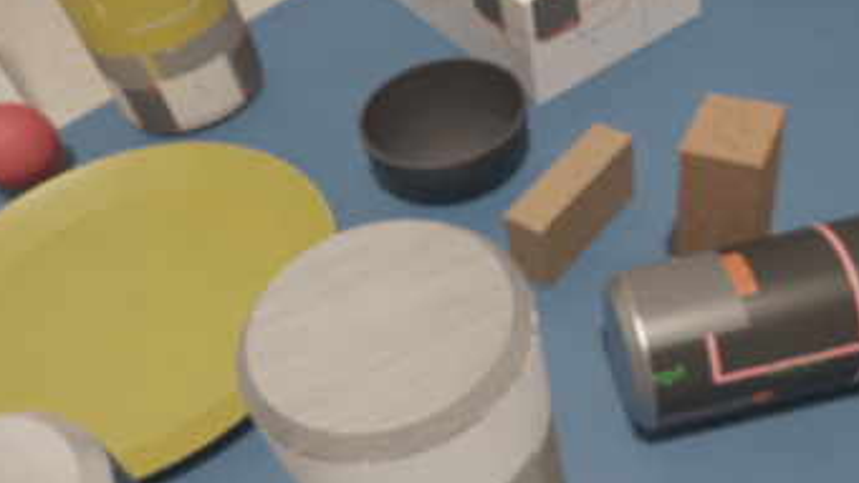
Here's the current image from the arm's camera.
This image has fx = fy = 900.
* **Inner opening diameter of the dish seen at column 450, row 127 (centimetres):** 7.1
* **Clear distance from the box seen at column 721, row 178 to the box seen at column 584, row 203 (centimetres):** 3.2
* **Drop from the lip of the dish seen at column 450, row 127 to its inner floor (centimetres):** 2.3
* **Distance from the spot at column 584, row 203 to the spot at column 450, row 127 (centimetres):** 10.1
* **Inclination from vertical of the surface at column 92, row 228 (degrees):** 90
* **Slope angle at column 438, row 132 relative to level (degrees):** 0
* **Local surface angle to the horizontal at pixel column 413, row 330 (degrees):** 0
